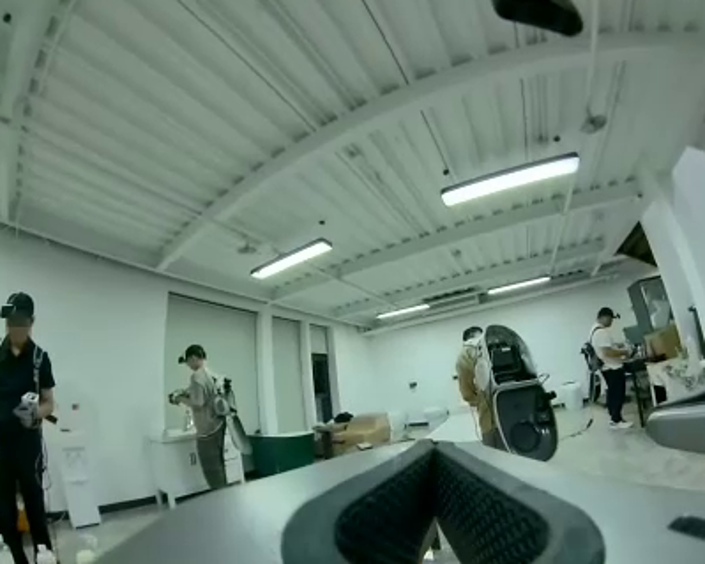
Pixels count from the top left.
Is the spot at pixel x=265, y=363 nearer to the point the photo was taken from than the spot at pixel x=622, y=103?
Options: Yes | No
No
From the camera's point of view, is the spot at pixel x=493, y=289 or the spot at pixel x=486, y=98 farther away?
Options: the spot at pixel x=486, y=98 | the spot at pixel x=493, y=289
the spot at pixel x=493, y=289
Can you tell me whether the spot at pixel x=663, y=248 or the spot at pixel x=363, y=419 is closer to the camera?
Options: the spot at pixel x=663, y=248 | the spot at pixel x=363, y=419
the spot at pixel x=663, y=248
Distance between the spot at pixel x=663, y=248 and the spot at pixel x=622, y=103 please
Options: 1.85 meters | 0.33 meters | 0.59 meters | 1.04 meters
1.85 meters
